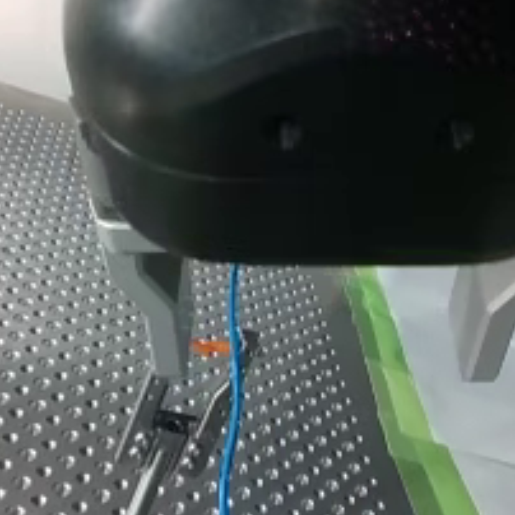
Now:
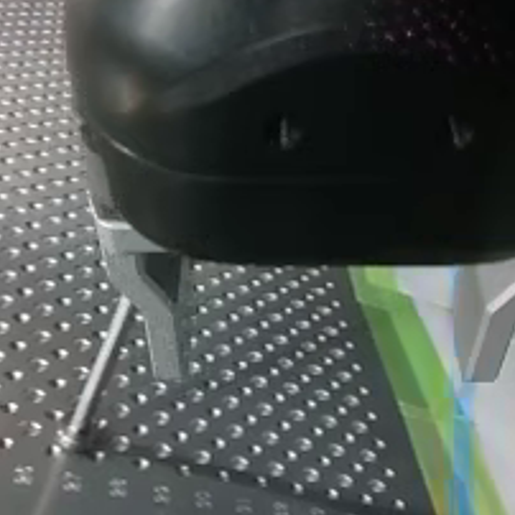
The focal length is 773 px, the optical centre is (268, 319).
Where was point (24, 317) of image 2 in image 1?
[42, 498]
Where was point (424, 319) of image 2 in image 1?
[462, 474]
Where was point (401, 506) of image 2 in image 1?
out of view
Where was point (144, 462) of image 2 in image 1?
out of view
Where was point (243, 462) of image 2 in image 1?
out of view
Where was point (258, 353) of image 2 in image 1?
out of view
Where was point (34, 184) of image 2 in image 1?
[59, 352]
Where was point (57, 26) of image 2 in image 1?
[89, 187]
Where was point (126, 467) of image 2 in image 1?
out of view
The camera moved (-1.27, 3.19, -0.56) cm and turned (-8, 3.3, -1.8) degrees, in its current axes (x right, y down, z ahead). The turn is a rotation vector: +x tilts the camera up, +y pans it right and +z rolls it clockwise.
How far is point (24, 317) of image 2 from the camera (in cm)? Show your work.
Same point in image 1: (42, 498)
Lens distortion: small
With the camera's turn undone = (42, 498) rotated by (8, -3.3, 1.8) degrees = (-6, 382)
Disparity in y = 382 − 317 = 65 px
Pixels from centre = 382 − 319 = 63 px
Depth = (focal length × move down − pixels from centre × move ahead) ÷ disparity = (773 × 3.19 − 63 × (-0.56)) ÷ 65 = (2465.87 − (-35.28)) ÷ 65 = 2501.15 ÷ 65 = 38.5 cm
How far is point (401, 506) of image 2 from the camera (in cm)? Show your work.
Same point in image 1: out of view, so can't triangulate
Depth ≈ 40.7 cm
